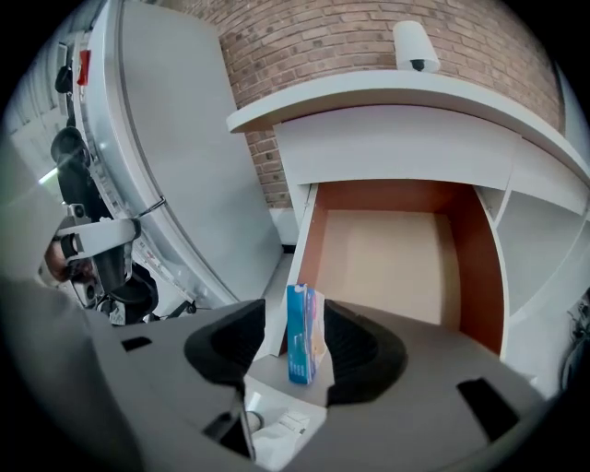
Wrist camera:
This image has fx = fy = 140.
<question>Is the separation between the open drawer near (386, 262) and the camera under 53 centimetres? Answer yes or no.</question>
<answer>yes</answer>
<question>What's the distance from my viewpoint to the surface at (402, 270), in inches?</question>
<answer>7.9</answer>
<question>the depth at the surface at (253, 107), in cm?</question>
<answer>8.3</answer>
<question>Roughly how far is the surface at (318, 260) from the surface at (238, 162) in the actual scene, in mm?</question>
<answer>573</answer>
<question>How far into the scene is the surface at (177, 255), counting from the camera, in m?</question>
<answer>0.356</answer>
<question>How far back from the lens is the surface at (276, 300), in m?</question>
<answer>0.744</answer>
